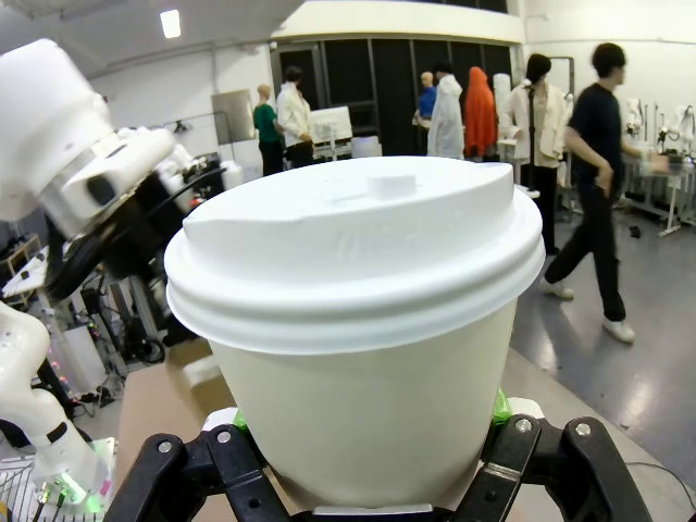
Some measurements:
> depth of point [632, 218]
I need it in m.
4.00m.
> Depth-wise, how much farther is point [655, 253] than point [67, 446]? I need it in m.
2.44m.
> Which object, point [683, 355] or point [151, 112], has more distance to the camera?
Point [151, 112].
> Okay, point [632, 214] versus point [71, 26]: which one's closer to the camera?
Point [71, 26].
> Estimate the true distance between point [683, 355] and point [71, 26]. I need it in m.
5.43m.
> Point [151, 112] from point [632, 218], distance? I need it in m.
6.91m.
